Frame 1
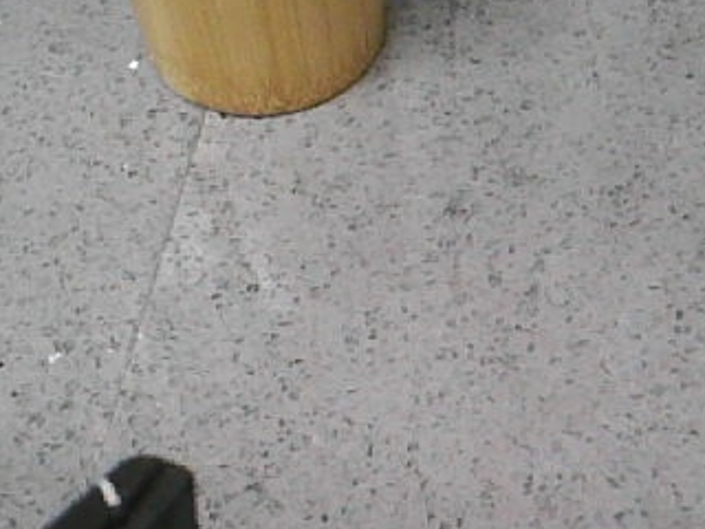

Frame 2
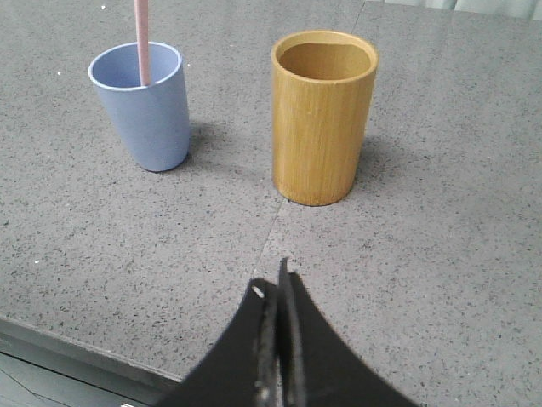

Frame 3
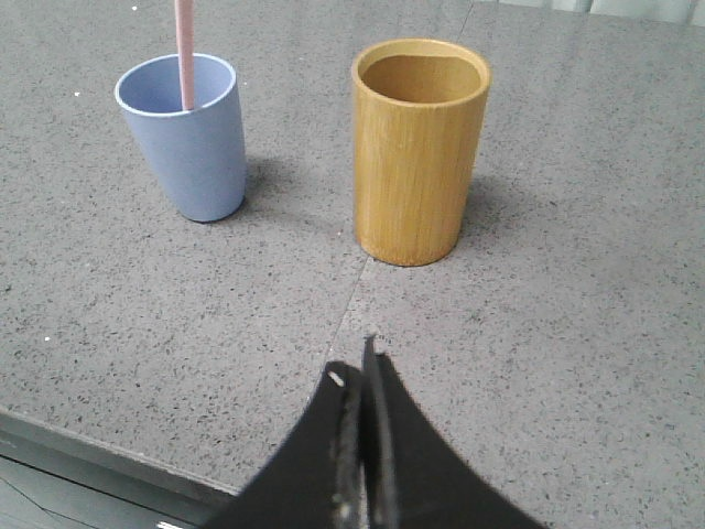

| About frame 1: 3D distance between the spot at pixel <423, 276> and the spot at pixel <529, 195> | 43 mm |
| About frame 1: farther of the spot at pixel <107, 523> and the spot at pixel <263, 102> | The spot at pixel <263, 102> |
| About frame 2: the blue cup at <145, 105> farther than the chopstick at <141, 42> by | 53 mm |
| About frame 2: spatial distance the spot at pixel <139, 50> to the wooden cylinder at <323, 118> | 144 mm |
